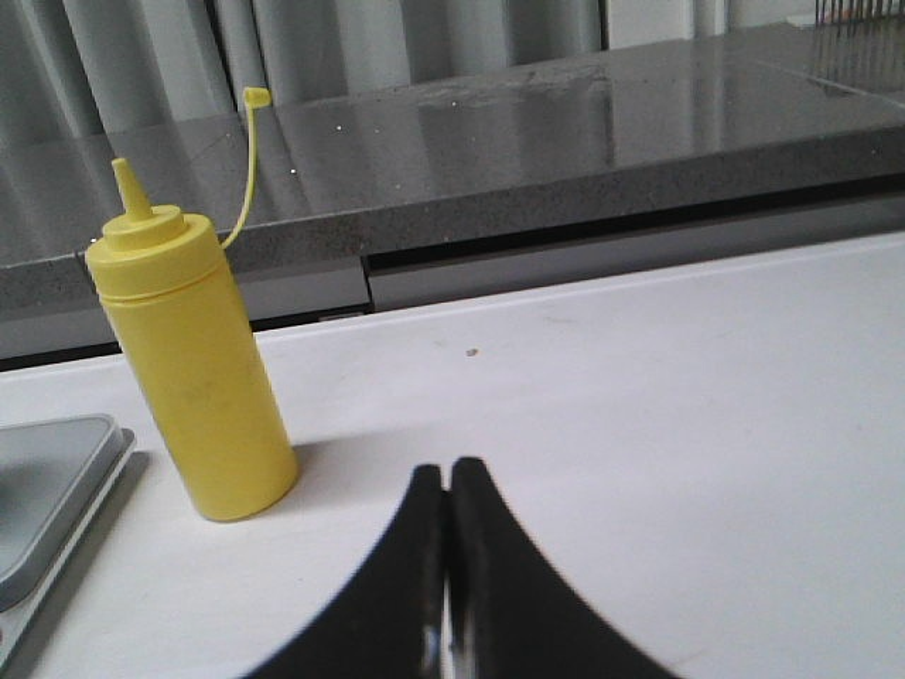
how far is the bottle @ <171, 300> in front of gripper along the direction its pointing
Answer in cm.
About 20.6 centimeters along the axis.

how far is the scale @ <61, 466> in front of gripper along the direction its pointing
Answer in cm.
About 25.3 centimeters along the axis.

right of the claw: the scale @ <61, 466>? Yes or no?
No

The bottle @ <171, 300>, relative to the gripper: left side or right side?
Left.

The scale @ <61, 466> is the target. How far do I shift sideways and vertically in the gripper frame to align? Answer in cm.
Aligning the claw with the scale @ <61, 466> in the gripper frame takes 22.9 centimeters to the left and 15.0 centimeters down.

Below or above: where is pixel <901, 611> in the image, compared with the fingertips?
Pixel <901, 611> appears below the fingertips in the image.

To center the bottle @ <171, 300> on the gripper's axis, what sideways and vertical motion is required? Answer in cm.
Move 13.1 centimeters to the left and 3.2 centimeters down.

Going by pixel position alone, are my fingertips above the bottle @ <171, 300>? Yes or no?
No.

